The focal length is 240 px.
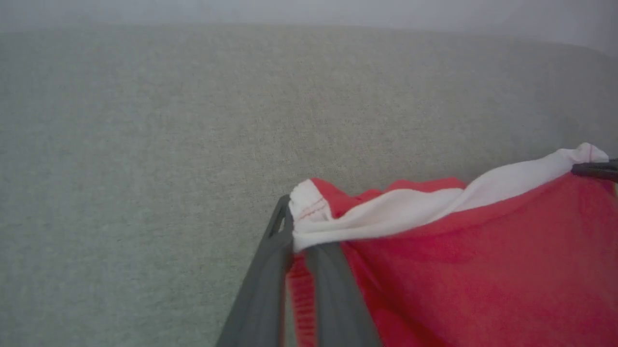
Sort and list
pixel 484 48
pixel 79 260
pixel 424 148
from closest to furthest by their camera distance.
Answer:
pixel 79 260 < pixel 424 148 < pixel 484 48

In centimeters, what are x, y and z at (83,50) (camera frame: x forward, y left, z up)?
(22.2, 22.0, 11.5)

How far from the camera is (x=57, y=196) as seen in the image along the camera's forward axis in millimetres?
152

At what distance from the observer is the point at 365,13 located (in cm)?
40.7

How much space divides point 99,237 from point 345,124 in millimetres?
196

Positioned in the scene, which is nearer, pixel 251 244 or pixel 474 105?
pixel 251 244

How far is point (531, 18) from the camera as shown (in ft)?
1.50

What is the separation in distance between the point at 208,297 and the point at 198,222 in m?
0.05

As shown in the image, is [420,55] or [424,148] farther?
[420,55]

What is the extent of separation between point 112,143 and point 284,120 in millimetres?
131

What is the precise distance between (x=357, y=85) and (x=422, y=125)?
0.07 m

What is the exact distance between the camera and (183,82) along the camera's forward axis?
0.21 meters

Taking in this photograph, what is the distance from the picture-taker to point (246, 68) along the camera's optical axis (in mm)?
232

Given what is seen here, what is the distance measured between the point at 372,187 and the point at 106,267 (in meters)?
0.18

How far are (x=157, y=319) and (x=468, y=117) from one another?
1.021ft

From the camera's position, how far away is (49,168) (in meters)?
0.16

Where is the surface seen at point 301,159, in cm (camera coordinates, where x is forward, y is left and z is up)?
(18.7, 0.5, 0.6)

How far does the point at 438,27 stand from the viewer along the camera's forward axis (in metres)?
0.45

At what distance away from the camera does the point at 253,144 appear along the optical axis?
18.8cm

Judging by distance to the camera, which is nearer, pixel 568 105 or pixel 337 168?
pixel 337 168

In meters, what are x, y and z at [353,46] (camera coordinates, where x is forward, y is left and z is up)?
(0.283, -0.055, 0.145)

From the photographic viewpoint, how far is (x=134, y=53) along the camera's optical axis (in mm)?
225

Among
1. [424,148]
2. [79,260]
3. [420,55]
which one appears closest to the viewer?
[79,260]
